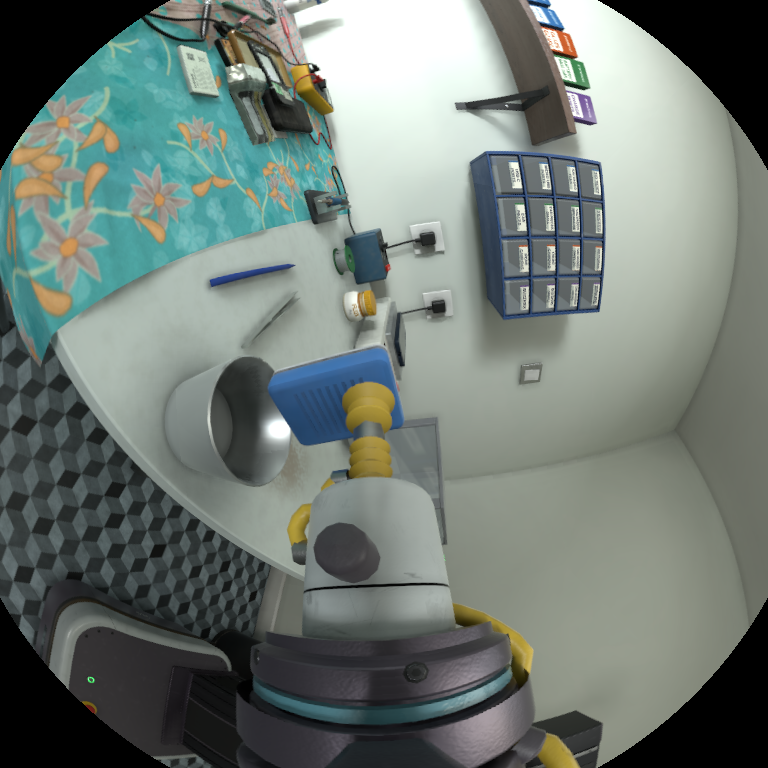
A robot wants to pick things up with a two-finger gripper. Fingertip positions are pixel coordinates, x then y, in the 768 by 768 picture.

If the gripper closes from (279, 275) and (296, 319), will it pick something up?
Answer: No

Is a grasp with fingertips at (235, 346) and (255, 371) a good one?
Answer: No

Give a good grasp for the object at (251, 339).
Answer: [[265, 303], [277, 330]]

